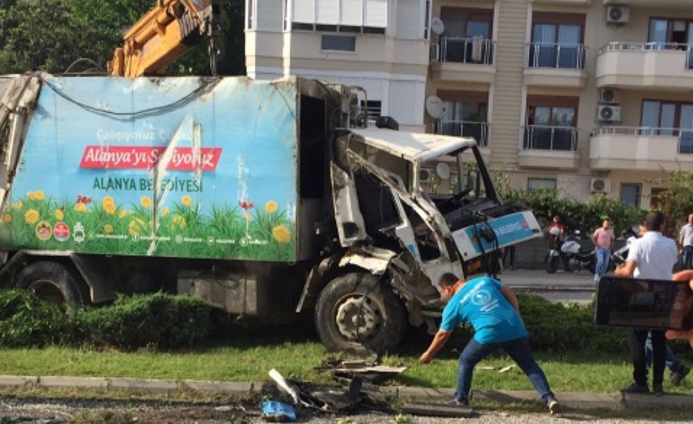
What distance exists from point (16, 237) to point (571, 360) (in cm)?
699

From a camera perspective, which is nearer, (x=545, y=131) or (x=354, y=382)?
(x=354, y=382)

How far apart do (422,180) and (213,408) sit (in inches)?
147

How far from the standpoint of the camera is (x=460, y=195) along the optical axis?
11.4m

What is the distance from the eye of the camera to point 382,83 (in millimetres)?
28264

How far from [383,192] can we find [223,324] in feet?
9.03

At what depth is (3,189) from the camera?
10.7m

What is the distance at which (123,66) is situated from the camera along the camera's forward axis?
38.9 ft

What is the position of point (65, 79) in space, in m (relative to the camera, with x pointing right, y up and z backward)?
(-3.55, 1.68, -10.57)

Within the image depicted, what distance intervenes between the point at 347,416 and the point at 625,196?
24.8 metres

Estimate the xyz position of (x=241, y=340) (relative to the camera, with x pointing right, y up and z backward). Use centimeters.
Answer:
(-138, -168, -1103)

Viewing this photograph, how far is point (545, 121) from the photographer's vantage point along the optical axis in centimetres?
3103

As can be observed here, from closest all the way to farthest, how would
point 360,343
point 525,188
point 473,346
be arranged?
point 473,346 → point 360,343 → point 525,188

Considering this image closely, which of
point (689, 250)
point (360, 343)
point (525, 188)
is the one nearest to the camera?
point (360, 343)

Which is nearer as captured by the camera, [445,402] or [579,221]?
[445,402]

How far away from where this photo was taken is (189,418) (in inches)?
304

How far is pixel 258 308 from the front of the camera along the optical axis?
1037cm

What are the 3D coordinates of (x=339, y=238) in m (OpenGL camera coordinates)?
(-0.08, -0.32, -10.19)

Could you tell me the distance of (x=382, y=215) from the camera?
1052cm

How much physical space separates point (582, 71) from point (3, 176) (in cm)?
2376

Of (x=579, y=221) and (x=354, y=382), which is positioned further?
(x=579, y=221)

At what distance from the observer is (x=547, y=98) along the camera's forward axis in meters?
31.0

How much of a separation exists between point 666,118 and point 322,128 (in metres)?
23.5
